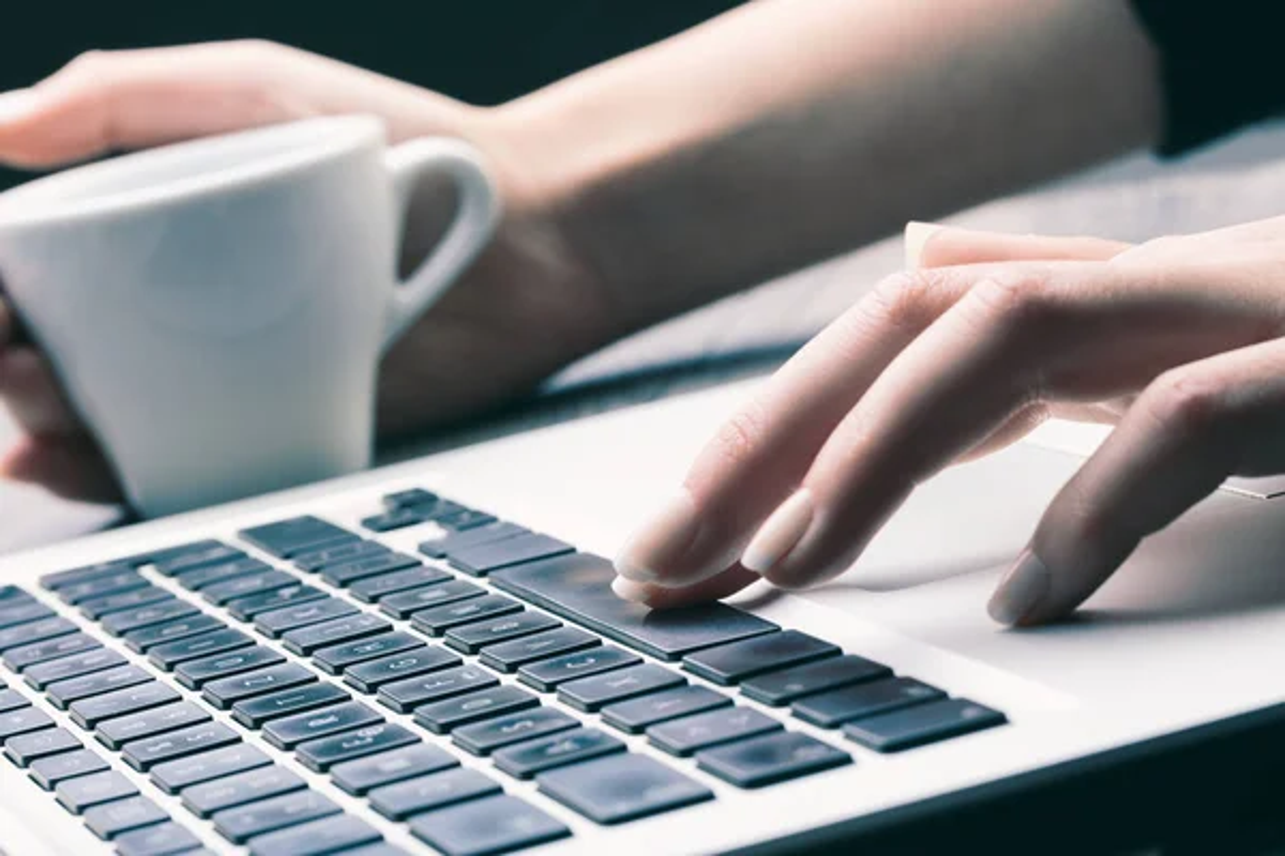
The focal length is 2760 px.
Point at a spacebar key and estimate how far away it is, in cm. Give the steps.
Position in the image: (622, 617)
Endpoints: (495, 572), (778, 628)
Size in pixels = sqrt((778 - 495)^2 + (628 - 572)^2) = 288 px
Actual size: about 6.3 cm
Depth = focal length * actual size / size in pixels = 2760 * 6.3 / 288 = 60.4 cm
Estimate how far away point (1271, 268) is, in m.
0.62
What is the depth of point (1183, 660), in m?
0.53
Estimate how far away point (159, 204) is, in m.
0.78
